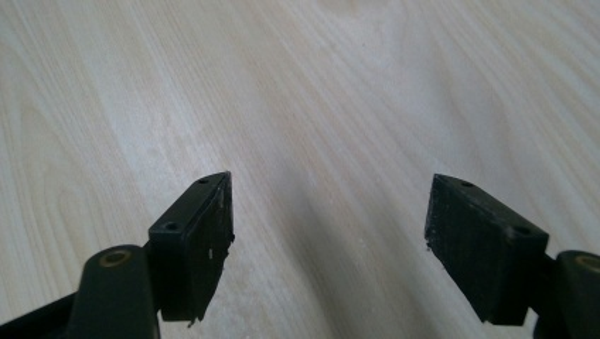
If you measured straight from pixel x=569, y=110 to pixel x=153, y=84 with a ruler, what would you get?
Answer: 187 mm.
pixel x=521, y=120 further from lens than pixel x=102, y=88
Answer: No.
Which is closer to where the photo was taken from, pixel x=469, y=211 or pixel x=153, y=84?
Answer: Pixel x=469, y=211.
If I'm looking through this camera, how far away is pixel x=164, y=132?
Answer: 147 mm.
From the camera, how far is pixel x=20, y=278?
Answer: 143 mm.
